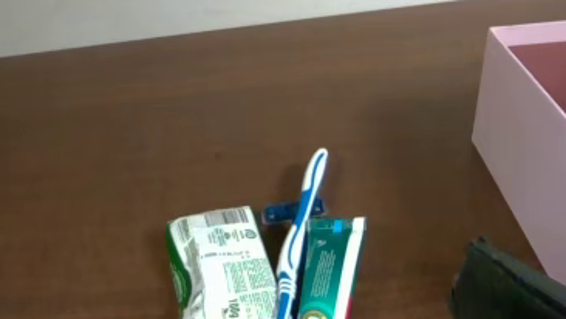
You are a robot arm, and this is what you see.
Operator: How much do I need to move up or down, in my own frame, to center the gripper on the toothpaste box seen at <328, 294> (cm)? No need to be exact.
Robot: 13 centimetres down.
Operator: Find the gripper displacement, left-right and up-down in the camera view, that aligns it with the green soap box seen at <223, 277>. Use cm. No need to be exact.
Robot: 0 centimetres right, 13 centimetres down.
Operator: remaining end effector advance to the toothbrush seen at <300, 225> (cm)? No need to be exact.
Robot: 16 centimetres.
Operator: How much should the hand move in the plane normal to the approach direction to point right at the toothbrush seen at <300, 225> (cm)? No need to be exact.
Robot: 5 centimetres right, 13 centimetres down.
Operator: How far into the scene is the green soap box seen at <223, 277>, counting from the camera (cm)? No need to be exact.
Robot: 27 centimetres.
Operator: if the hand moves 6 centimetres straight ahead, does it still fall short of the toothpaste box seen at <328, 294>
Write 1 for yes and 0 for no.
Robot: 1
